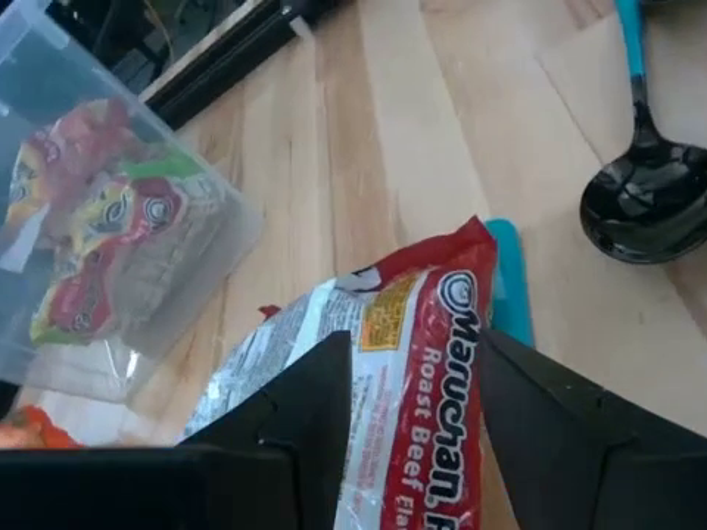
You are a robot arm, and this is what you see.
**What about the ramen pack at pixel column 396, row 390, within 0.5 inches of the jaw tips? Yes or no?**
no

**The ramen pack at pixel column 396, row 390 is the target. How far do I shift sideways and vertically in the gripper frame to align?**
left by 0.2 inches; down by 0.8 inches

